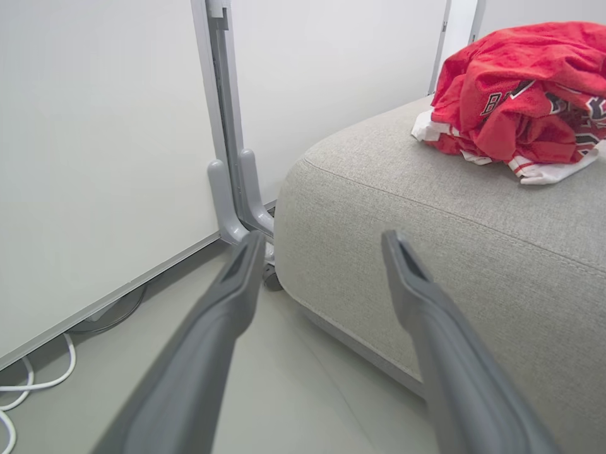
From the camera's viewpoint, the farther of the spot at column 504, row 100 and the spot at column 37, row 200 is the spot at column 37, row 200.
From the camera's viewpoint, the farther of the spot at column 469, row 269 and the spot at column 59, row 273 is the spot at column 59, row 273.
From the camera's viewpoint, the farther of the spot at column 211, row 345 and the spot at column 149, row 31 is the spot at column 149, row 31.
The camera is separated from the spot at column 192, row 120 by 22.2 inches.
